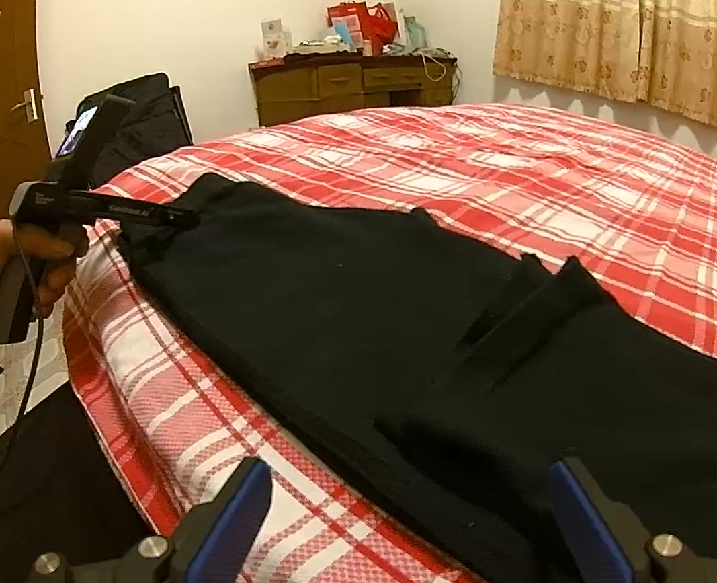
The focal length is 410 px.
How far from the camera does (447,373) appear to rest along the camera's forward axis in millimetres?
169

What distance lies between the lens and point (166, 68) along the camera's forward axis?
1736mm

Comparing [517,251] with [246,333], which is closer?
[246,333]

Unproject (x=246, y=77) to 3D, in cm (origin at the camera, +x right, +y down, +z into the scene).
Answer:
(-64.8, -121.5, 204.4)

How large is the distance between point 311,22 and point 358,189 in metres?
2.368

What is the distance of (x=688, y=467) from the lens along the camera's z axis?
0.103 m

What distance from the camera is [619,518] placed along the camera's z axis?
0.068m

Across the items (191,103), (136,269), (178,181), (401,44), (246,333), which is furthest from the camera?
(401,44)

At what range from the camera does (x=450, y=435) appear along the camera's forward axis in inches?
5.53

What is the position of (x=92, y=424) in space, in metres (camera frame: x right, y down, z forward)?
(-0.207, 0.090, 0.255)

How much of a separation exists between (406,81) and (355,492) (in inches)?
95.78

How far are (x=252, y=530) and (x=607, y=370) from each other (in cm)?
15.0

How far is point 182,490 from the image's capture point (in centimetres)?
16.9

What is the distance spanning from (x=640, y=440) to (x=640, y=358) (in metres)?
0.044

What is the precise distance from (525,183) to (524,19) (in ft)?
7.315

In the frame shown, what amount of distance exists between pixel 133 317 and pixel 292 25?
8.003ft

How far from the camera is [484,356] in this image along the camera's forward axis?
0.560 ft

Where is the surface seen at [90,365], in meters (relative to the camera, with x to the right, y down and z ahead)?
(-0.228, 0.052, 0.291)

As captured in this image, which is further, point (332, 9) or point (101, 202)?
point (332, 9)

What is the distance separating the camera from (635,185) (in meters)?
0.442

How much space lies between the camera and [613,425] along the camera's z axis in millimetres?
130

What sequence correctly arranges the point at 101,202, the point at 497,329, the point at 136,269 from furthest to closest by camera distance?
1. the point at 136,269
2. the point at 101,202
3. the point at 497,329

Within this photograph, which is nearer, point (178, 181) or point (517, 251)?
point (517, 251)
